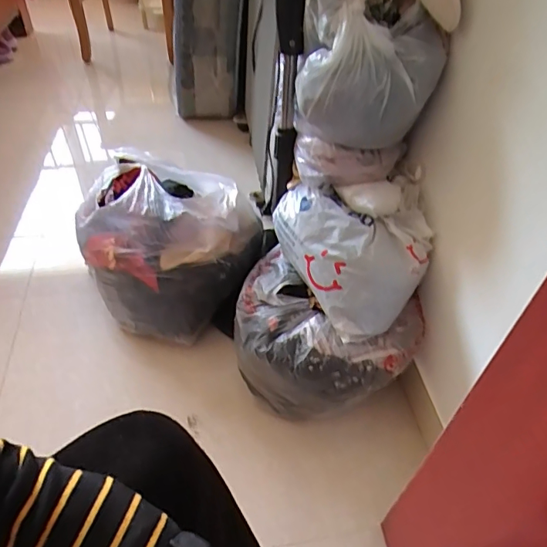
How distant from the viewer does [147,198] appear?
895mm

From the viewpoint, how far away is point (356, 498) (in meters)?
0.816

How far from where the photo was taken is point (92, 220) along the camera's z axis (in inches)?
36.64

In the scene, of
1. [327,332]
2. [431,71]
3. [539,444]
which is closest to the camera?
[539,444]

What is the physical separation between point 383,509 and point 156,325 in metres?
0.547

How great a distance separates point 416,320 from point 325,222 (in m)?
0.250

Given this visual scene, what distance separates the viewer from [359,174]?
822 millimetres

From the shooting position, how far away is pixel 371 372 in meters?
0.826

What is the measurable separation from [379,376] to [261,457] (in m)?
0.262

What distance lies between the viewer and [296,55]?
767 mm

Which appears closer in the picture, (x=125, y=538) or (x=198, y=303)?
(x=125, y=538)

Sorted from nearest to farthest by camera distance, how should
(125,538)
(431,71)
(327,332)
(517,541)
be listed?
1. (125,538)
2. (517,541)
3. (431,71)
4. (327,332)

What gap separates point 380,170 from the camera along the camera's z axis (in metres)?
0.822

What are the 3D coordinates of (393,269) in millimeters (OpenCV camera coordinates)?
(197, -7, 773)

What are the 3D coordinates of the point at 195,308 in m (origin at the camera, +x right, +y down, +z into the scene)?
(-0.161, 0.073, 0.984)

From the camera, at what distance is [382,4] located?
669 millimetres

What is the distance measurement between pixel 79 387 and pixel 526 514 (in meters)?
0.801

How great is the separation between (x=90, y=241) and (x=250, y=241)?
12.76 inches

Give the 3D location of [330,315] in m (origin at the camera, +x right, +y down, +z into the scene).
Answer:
(0.096, 0.071, 0.797)

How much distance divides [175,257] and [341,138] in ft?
1.296

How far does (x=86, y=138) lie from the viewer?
2.629m

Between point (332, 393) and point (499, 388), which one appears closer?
point (499, 388)
